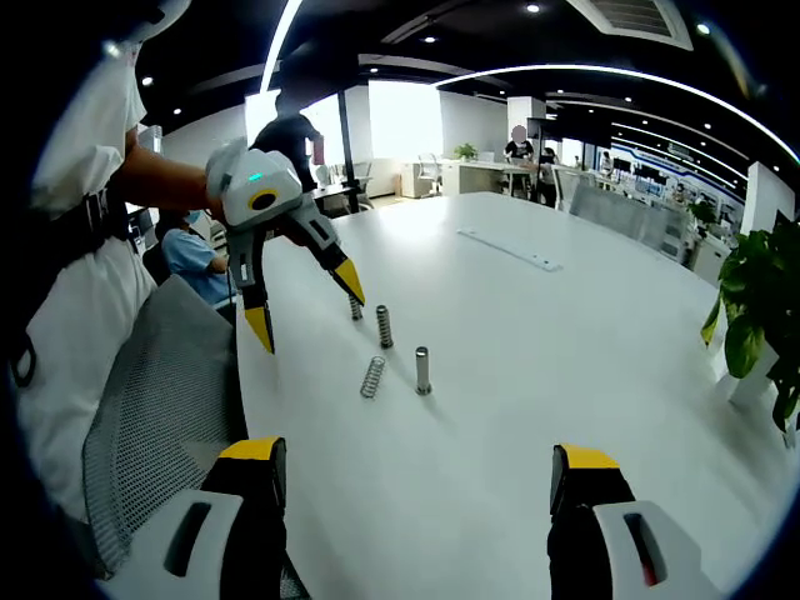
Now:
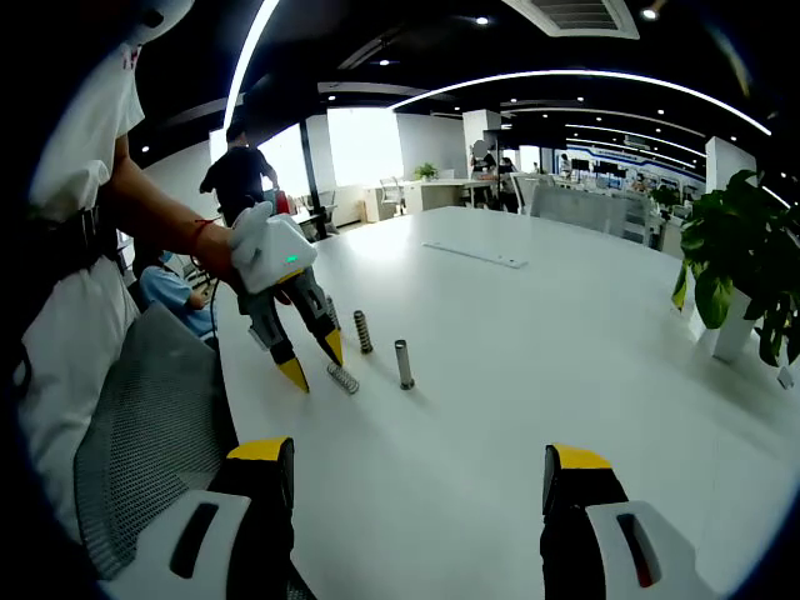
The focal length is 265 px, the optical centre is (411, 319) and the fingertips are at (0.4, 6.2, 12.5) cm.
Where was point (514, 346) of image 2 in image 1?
[537, 361]
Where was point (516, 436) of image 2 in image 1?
[526, 456]
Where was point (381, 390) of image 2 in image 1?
[397, 391]
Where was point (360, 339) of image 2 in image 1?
[381, 334]
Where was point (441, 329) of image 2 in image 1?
[466, 330]
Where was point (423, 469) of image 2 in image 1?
[428, 479]
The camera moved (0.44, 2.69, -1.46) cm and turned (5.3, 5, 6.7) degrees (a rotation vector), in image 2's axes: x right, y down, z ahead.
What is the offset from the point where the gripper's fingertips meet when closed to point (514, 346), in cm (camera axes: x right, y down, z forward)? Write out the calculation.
Same point in image 1: (537, 361)
Lens distortion: small
Corrected for the turn = (537, 361) rotated by (-5.3, -5, -6.7) degrees = (517, 371)
Disparity in y = 371 - 346 = 25 px
Pixels from centre = 371 - 319 = 52 px
Depth = (focal length · move down - pixels from centre · move ahead) / disparity = (265 · 2.69 - 52 · (-1.46)) / 25 = (712.85 - (-75.92)) / 25 = 788.77 / 25 = 31.6 cm
Right of the camera ≈ 12.9 cm
Down from the camera ≈ 3.5 cm
From the fingertips = (right, down, depth) - fingertips = (12.9, 3.5, 31.6) - (0.4, 6.2, 12.5) = (12.5, -2.7, 19.1) cm
Is that point where the fingertips would close? no
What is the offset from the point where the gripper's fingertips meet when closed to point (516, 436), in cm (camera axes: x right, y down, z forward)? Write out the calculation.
Same point in image 1: (526, 456)
Lens distortion: too large to triangulate
Depth ≈ 21.2 cm
Right of the camera ≈ 9.6 cm
Down from the camera ≈ 10.7 cm
From the fingertips = (right, down, depth) - fingertips = (9.6, 10.7, 21.2) - (0.4, 6.2, 12.5) = (9.2, 4.5, 8.7) cm
Is that point where the fingertips would close? no
